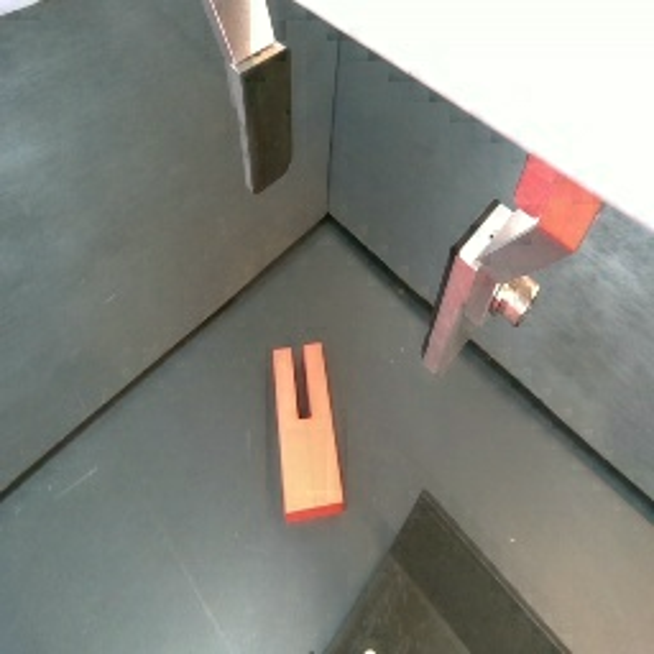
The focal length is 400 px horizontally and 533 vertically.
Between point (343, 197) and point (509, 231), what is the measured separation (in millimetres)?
313

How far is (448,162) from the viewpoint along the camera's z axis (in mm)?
349

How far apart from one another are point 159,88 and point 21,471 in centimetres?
24.0

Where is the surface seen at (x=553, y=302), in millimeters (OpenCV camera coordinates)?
(181, -16, 306)

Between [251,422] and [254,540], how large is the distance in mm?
67

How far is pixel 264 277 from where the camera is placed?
1.243 feet

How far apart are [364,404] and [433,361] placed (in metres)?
0.194

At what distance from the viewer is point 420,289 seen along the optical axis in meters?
0.360

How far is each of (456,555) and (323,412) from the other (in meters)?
0.113

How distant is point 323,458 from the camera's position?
281 millimetres

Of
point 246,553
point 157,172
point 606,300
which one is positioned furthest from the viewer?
point 157,172

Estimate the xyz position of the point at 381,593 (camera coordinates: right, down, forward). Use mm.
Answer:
(39, 124, 249)

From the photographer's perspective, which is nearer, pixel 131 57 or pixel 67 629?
pixel 67 629

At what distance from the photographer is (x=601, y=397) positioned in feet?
0.950

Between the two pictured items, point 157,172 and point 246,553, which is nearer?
point 246,553

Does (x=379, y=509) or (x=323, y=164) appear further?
(x=323, y=164)

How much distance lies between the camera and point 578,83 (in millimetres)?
63

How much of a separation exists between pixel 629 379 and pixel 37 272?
0.425 meters

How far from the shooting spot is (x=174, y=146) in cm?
32.7

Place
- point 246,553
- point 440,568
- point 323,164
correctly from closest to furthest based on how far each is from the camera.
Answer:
point 440,568
point 246,553
point 323,164

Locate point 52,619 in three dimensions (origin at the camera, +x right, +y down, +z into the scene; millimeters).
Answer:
(-166, 135, 247)

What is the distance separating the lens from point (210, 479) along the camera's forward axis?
289 mm

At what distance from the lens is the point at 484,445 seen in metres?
0.303
